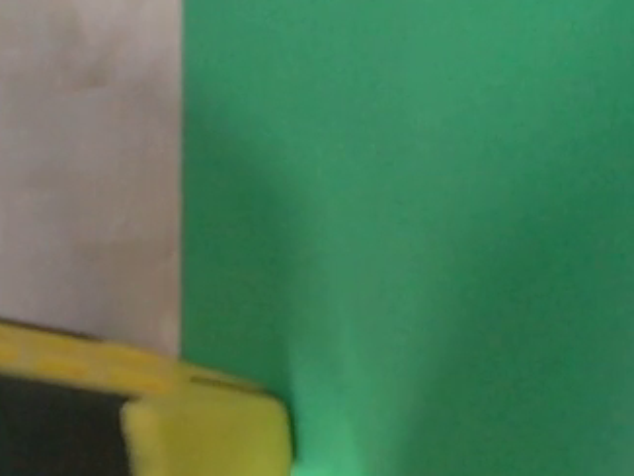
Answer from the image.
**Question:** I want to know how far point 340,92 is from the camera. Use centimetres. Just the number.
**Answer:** 12.3

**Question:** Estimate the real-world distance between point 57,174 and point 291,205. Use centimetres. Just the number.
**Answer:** 5.6

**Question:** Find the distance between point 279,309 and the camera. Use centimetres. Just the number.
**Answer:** 13.3

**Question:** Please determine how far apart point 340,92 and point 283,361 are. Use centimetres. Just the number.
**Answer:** 4.6

